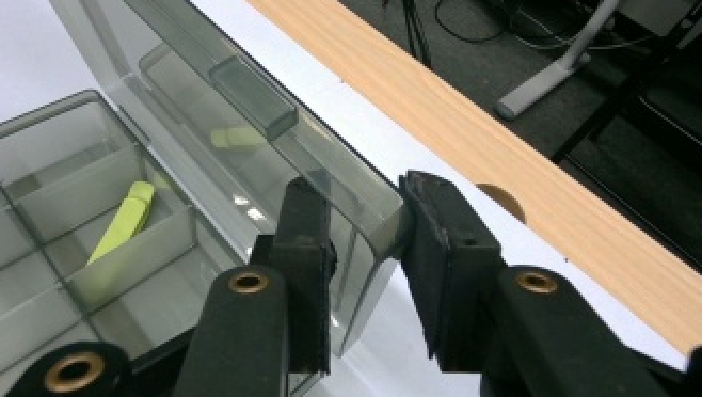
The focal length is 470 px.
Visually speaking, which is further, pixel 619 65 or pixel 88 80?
pixel 619 65

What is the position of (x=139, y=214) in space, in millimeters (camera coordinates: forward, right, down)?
(243, -113, 8)

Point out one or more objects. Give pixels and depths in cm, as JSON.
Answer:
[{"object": "divider", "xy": [146, 248], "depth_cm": 21.7}]

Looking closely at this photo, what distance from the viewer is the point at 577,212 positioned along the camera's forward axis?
0.36 m

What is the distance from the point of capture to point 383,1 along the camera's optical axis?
1594mm

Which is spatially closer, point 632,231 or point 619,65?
point 632,231

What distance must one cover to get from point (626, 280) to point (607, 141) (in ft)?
4.15

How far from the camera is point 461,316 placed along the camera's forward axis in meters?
0.08

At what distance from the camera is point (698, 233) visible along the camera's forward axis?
4.296ft

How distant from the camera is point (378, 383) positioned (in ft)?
0.78

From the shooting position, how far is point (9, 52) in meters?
0.30

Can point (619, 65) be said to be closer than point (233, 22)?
No

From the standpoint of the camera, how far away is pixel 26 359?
8.11 inches

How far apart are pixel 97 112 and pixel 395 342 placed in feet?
0.69

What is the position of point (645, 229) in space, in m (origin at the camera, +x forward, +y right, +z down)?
(1.272, 0.781, 0.081)

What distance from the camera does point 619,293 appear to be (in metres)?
0.33

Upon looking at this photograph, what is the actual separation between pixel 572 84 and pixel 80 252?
5.346ft

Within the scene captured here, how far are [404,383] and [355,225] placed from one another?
175 mm
